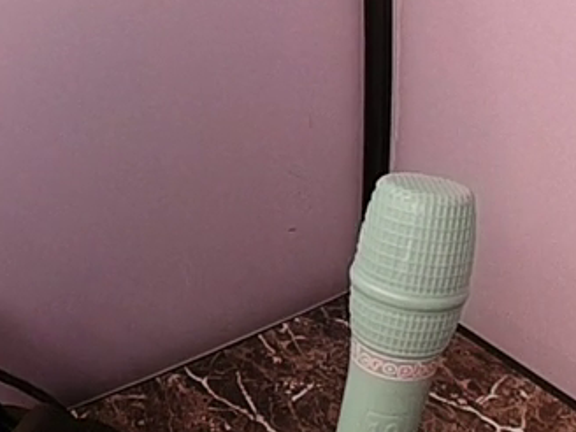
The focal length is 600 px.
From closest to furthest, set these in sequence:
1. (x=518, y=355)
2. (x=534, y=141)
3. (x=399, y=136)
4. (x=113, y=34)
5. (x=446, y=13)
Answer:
(x=113, y=34) < (x=534, y=141) < (x=446, y=13) < (x=518, y=355) < (x=399, y=136)

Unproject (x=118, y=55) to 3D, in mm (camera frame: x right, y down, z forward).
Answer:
(-186, -179, 633)

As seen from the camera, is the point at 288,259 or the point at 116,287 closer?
the point at 116,287

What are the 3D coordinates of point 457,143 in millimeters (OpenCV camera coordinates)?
(229, -96, 787)

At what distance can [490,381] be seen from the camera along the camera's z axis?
74.2cm

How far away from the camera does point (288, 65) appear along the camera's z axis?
777 mm

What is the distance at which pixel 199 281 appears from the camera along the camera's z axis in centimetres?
82.0

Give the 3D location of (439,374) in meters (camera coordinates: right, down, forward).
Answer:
(0.202, 0.207, 0.759)

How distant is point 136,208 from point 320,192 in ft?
0.966

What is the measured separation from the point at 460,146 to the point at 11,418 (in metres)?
0.644

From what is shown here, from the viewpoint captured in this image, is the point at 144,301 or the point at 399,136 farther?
the point at 399,136

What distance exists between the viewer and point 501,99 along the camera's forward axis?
27.71 inches

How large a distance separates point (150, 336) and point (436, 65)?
535 mm

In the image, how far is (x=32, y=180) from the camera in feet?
2.048

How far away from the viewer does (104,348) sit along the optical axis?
765 mm

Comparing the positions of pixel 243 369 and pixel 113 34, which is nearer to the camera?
pixel 113 34

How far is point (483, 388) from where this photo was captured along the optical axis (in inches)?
28.80

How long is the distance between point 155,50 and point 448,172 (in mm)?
425

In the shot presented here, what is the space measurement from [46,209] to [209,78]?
0.822ft

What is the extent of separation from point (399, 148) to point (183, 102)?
346mm

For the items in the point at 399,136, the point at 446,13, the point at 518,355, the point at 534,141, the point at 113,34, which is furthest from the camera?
the point at 399,136

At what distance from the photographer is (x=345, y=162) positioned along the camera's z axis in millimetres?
905

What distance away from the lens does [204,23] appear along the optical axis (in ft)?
2.233
